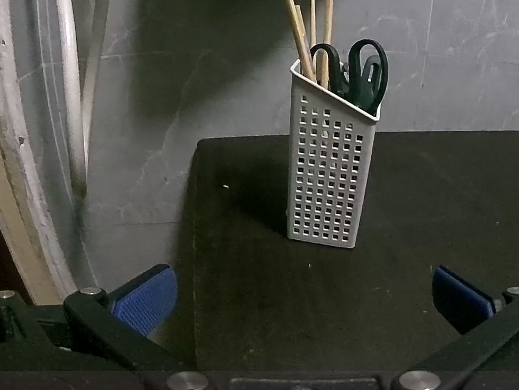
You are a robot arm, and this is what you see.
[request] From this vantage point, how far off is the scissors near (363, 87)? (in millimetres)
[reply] 373 millimetres from the camera.
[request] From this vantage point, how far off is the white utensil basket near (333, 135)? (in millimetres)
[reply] 343 millimetres from the camera.
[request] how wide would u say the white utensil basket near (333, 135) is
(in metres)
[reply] I'd put it at 0.072 metres.
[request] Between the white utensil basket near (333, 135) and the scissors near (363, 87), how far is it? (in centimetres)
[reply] Straight line: 6.5 centimetres.
